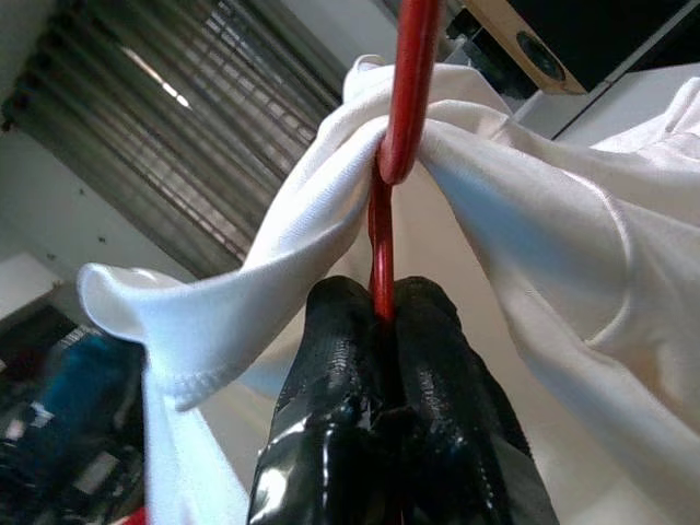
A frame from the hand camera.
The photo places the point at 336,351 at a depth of 6.6 cm.
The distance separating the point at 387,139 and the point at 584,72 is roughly 72.8 cm.
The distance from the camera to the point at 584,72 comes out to 66.2 cm.
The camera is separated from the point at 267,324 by 8.6 cm.
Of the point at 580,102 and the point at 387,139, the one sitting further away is the point at 580,102.
